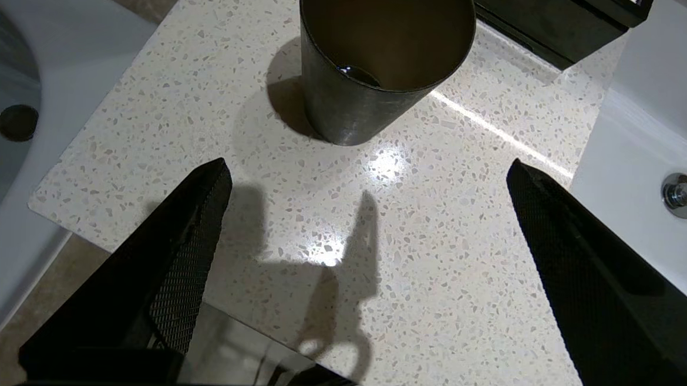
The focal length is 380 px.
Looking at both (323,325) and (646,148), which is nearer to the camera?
(323,325)

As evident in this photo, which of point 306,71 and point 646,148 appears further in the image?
point 646,148

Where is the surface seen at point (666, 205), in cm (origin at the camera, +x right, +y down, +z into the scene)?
(41.6, 1.6, 49.6)

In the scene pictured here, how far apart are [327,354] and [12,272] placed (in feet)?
1.305

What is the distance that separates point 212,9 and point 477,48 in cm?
20.1

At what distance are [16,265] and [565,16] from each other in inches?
22.75

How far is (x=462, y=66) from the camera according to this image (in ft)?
0.976

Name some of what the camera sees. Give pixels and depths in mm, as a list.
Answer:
- dark tumbler [374, 65]: 268 mm

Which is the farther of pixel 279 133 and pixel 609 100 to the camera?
pixel 609 100

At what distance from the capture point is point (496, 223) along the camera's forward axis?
0.281 m

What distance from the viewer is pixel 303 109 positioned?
0.270 meters

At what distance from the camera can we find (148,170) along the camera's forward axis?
0.808 feet

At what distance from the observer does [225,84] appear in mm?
263

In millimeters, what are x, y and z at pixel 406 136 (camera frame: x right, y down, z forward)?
(45, -41, 280)

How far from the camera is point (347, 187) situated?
0.874ft

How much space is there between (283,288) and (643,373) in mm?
207

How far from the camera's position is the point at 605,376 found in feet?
0.241

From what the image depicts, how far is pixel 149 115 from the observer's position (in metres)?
0.252
